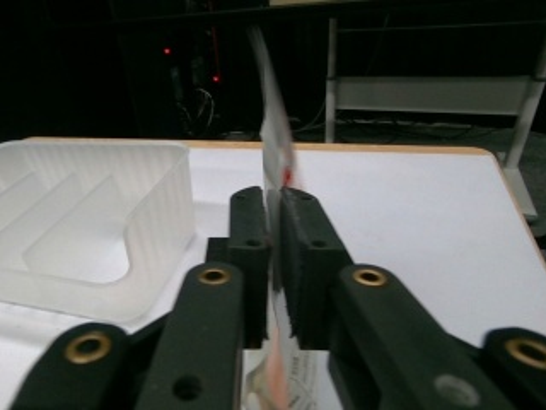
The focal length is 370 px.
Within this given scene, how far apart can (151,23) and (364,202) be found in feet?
3.56

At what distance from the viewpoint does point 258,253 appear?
7.8 centimetres

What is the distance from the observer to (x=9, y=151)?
1.184 feet

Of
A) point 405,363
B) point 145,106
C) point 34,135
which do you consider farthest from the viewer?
point 145,106

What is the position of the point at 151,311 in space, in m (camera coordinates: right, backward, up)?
(-0.097, -0.284, -0.084)

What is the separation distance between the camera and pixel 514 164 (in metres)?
1.55

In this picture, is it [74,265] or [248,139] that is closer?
[74,265]

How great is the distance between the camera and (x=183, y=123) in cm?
177.7

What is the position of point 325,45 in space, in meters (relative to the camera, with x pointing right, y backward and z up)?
(0.255, -1.884, 0.799)

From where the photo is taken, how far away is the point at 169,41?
160.9cm

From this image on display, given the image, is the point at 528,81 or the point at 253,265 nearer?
the point at 253,265

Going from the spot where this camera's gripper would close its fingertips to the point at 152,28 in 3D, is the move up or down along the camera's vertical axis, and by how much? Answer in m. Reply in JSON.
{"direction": "up", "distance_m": 0.585}

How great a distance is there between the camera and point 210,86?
2.00m

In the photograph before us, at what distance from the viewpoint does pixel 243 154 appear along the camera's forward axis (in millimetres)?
503

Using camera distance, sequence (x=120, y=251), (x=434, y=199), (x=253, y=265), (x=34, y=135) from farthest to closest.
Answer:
(x=34, y=135) → (x=434, y=199) → (x=120, y=251) → (x=253, y=265)

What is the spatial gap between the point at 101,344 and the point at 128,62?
166.3 centimetres

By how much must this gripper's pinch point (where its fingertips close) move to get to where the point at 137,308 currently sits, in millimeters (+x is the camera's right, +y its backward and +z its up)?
(-101, -158, -70)

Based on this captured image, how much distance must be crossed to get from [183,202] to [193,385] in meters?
0.28

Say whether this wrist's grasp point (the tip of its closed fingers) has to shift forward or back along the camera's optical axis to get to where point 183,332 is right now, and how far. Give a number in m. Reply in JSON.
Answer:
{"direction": "back", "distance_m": 0.057}

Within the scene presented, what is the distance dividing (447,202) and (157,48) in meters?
1.43

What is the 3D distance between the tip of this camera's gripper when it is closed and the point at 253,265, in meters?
0.03

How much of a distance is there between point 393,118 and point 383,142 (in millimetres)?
218

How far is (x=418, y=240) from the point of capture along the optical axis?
339mm

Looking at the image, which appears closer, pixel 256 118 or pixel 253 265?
pixel 253 265

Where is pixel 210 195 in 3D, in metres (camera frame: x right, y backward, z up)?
(-0.073, -0.423, 0.011)

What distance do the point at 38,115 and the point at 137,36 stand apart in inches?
19.90

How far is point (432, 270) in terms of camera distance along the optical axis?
1.014 ft
